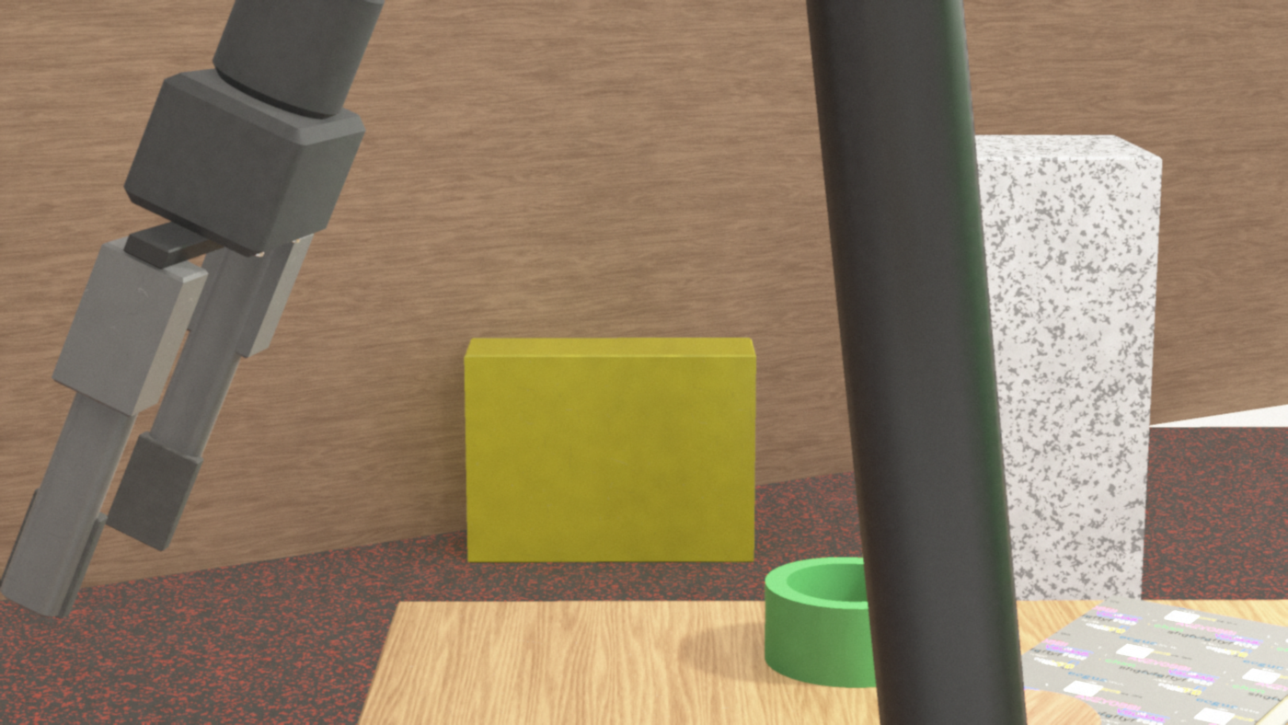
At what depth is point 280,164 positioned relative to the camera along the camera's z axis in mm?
633

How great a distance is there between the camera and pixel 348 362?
15.007ft

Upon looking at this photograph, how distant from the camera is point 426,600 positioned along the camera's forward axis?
4.299 metres

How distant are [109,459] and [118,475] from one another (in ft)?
12.592

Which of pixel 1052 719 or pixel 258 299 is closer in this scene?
pixel 258 299

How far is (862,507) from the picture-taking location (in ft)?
2.159

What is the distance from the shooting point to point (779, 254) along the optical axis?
5060mm

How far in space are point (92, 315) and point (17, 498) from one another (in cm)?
381.8

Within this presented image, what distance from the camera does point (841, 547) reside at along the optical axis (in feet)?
15.248

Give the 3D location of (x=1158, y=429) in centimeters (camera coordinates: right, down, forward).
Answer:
(133.9, 17.3, 569.3)

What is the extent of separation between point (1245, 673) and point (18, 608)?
11.164 ft

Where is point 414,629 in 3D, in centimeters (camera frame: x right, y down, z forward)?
(-14.3, 16.7, 136.8)

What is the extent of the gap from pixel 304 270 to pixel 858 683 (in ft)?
10.981

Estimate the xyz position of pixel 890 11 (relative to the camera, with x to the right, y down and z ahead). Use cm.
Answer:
(6.9, -9.8, 61.3)

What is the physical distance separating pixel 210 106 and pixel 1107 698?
728mm

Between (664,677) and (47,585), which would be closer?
(47,585)

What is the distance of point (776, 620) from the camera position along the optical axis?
50.68 inches

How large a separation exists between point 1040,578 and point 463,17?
1.778 m

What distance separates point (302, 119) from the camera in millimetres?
649

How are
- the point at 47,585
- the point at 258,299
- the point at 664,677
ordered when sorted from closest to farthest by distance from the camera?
the point at 47,585
the point at 258,299
the point at 664,677

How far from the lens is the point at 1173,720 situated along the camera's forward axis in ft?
3.826

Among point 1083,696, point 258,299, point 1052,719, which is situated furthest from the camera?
point 1083,696
